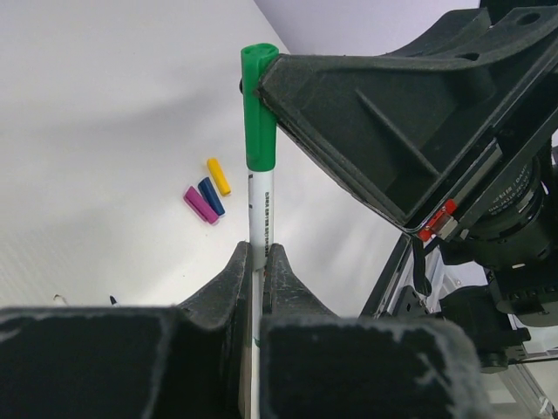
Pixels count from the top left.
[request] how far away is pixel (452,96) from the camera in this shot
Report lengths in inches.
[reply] 5.2
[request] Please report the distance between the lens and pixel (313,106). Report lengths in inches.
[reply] 4.3
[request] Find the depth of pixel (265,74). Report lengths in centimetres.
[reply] 10.2
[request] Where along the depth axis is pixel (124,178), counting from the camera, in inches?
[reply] 11.7
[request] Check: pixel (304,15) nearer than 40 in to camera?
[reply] Yes.
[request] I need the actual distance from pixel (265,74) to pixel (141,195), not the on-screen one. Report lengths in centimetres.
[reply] 23.3
